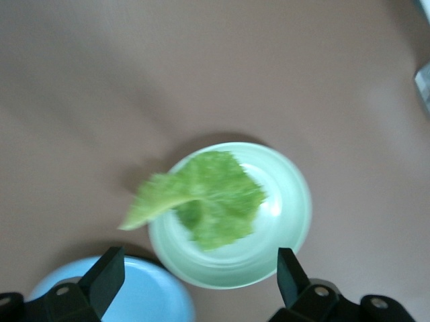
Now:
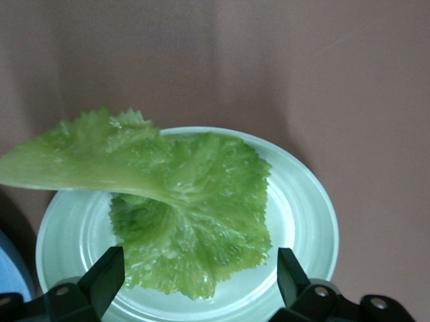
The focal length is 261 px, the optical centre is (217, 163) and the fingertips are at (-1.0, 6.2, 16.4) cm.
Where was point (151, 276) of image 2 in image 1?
[216, 237]
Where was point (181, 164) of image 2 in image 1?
[189, 180]
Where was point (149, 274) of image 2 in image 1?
[214, 237]
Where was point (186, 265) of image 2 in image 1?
[228, 222]
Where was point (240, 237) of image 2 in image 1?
[241, 192]
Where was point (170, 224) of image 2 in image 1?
[204, 207]
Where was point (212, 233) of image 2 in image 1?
[227, 199]
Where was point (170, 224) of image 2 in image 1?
[204, 208]
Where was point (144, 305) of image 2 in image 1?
[228, 257]
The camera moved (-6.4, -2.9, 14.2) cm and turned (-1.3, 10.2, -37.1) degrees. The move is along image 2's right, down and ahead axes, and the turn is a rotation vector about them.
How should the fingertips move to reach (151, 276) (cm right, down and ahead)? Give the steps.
Same point in image 1: (216, 237)
Lens distortion: small
With the camera's turn undone = (216, 237) rotated by (1.3, -10.2, 37.1) degrees = (128, 202)
Shift in y = 202 - 276 = -74 px
Pixels from centre = 202 - 163 = 39 px
Depth = (focal length * move down - pixels from centre * move ahead) / shift = (261 * (-2.9) - 39 * 14.2) / (-74) = (-756.9 - 553.8) / (-74) = -1310.7 / (-74) = 17.7 cm
Right of the camera = (x - centre x) * depth / focal length = (151 - 217) * 17.7 / 261 = -4.5 cm
Down from the camera = (y - centre y) * depth / focal length = (276 - 163) * 17.7 / 261 = 7.7 cm
From the fingertips = (right, down, depth) - fingertips = (-4.5, 7.7, 17.7) - (-1.0, 6.2, 16.4) = (-3.5, 1.5, 1.3) cm
Between the fingers? maybe
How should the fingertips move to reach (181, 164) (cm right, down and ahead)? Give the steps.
Same point in image 1: (189, 180)
Lens distortion: small
With the camera's turn undone = (189, 180) rotated by (1.3, -10.2, 37.1) degrees = (141, 139)
Shift in x = 141 - 181 = -40 px
Pixels from centre = 141 - 217 = -76 px
Depth = (focal length * move right - pixels from centre * move ahead) / shift = (261 * (-6.4) - (-76) * 14.2) / (-40) = (-1670.4 - (-1079.2)) / (-40) = -591.2 / (-40) = 14.8 cm
Right of the camera = (x - centre x) * depth / focal length = (181 - 217) * 14.8 / 261 = -2.0 cm
Down from the camera = (y - centre y) * depth / focal length = (164 - 163) * 14.8 / 261 = 0.1 cm
From the fingertips = (right, down, depth) - fingertips = (-2.0, 0.1, 14.8) - (-1.0, 6.2, 16.4) = (-1.0, -6.1, -1.6) cm
Between the fingers? no
